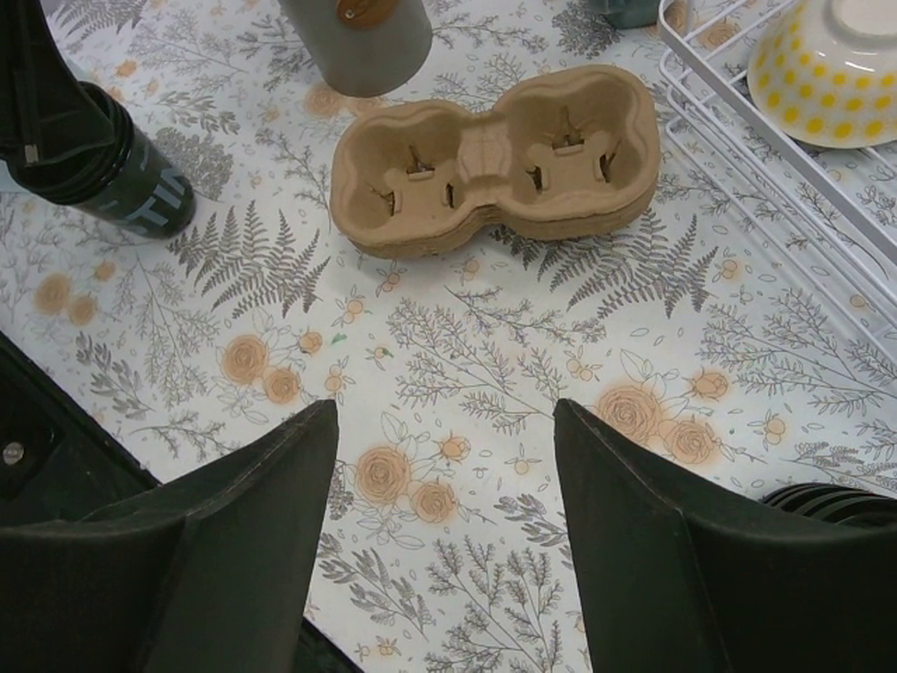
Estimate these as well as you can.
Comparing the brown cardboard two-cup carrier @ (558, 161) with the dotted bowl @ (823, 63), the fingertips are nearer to the brown cardboard two-cup carrier.
